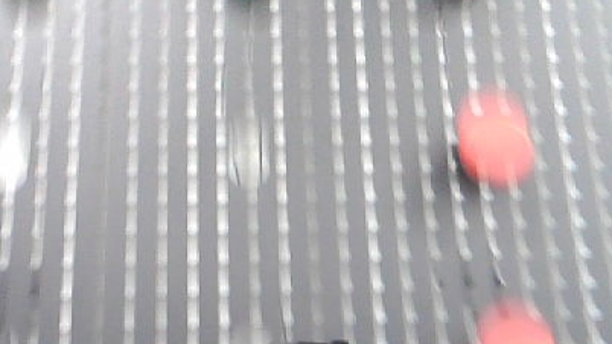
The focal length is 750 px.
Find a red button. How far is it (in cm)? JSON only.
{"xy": [495, 139], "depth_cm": 37.4}
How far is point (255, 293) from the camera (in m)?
0.377
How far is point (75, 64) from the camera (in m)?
0.422
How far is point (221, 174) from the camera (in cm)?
39.2
